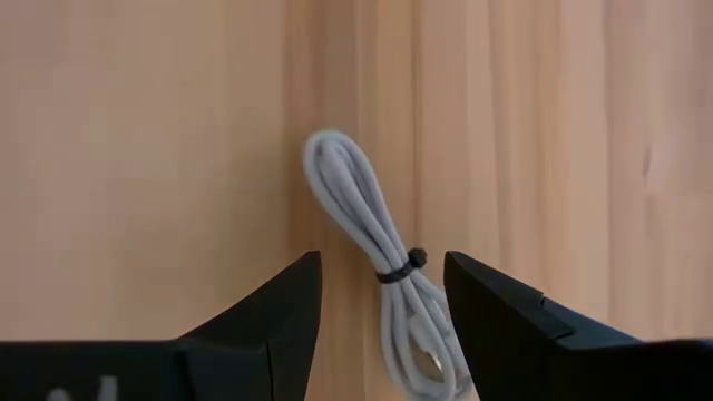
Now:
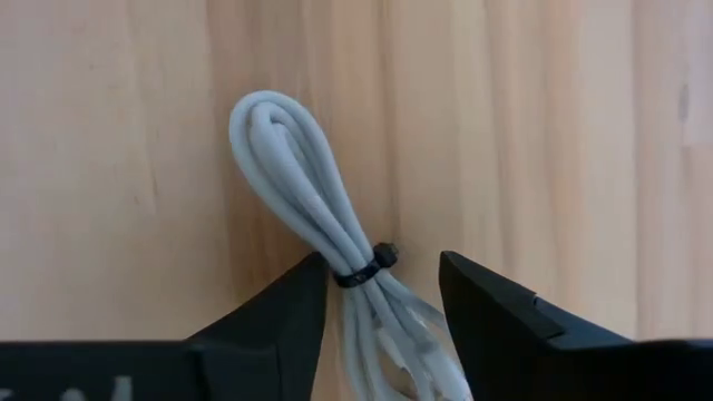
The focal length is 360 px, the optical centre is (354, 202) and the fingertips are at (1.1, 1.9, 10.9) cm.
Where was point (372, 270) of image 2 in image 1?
[407, 269]
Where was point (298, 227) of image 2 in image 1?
[355, 235]
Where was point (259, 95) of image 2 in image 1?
[325, 134]
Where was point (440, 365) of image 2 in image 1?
[458, 353]
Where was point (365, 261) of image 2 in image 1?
[402, 262]
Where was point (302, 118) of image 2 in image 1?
[356, 153]
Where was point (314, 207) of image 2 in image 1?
[368, 220]
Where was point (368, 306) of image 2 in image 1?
[403, 299]
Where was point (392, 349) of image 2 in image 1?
[419, 335]
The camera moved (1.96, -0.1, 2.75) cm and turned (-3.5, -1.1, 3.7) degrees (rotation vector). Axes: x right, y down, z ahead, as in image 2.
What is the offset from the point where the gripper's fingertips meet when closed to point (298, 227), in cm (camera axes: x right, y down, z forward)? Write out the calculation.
Same point in image 1: (355, 235)
Lens distortion: small
Without the rotation = (355, 235) rotated by (3.5, 1.1, -3.7) degrees = (363, 213)
Parallax in x = 363 − 298 = 65 px
Pixels from centre = 363 − 354 = 9 px
Depth = (focal length × move right − pixels from centre × move ahead) ÷ parallax = (360 × 1.96 − 9 × 2.75) ÷ 65 = (705.6 − 24.75) ÷ 65 = 680.85 ÷ 65 = 10.5 cm
Right of the camera = (x − centre x) × depth ÷ focal length = (298 − 354) × 10.5 ÷ 360 = -1.6 cm
Down from the camera = (y − centre y) × depth ÷ focal length = (227 − 202) × 10.5 ÷ 360 = 0.7 cm
From the fingertips = (right, down, depth) − fingertips = (-1.6, 0.7, 10.5) − (1.1, 1.9, 10.9) = (-2.7, -1.2, -0.4) cm
Between the fingers? maybe
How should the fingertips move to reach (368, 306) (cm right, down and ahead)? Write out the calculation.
Same point in image 1: (403, 299)
Lens distortion: small
Without the rotation = (403, 299) rotated by (3.5, 1.1, -3.7) degrees = (415, 273)
Parallax in x = 415 − 368 = 47 px
Pixels from centre = 415 − 354 = 61 px
Depth = (focal length × move right − pixels from centre × move ahead) ÷ parallax = (360 × 1.96 − 61 × 2.75) ÷ 47 = (705.6 − 167.75) ÷ 47 = 537.85 ÷ 47 = 11.4 cm
Right of the camera = (x − centre x) × depth ÷ focal length = (368 − 354) × 11.4 ÷ 360 = 0.4 cm
Down from the camera = (y − centre y) × depth ÷ focal length = (306 − 202) × 11.4 ÷ 360 = 3.3 cm
From the fingertips = (right, down, depth) − fingertips = (0.4, 3.3, 11.4) − (1.1, 1.9, 10.9) = (-0.7, 1.4, 0.5) cm
Between the fingers? maybe
